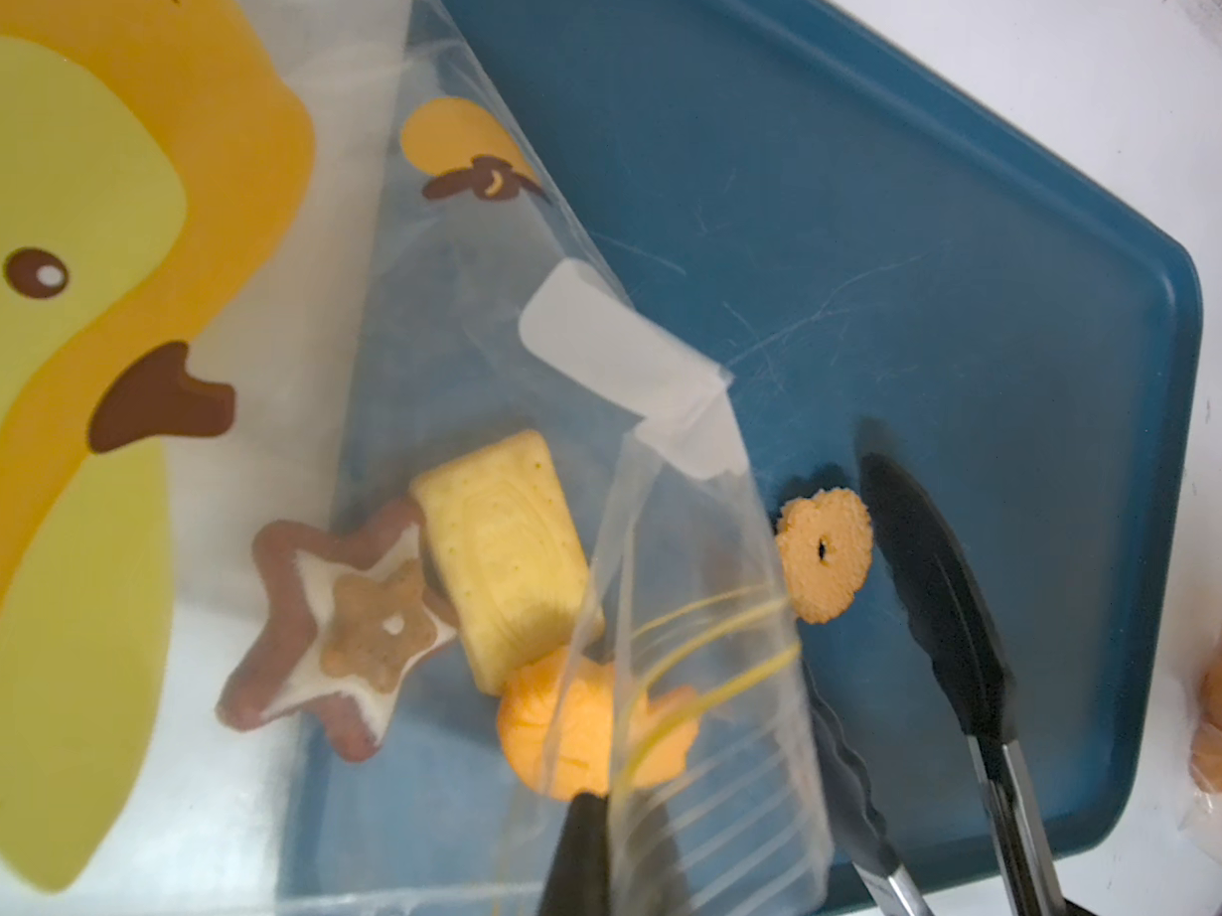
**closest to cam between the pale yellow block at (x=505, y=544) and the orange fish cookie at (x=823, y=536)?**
pale yellow block

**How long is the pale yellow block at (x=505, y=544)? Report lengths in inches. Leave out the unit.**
2.0

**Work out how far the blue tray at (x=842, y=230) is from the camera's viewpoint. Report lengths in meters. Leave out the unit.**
0.218

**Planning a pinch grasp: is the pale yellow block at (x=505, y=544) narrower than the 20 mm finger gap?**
No

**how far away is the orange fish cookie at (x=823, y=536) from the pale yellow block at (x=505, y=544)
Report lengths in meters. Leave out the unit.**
0.110

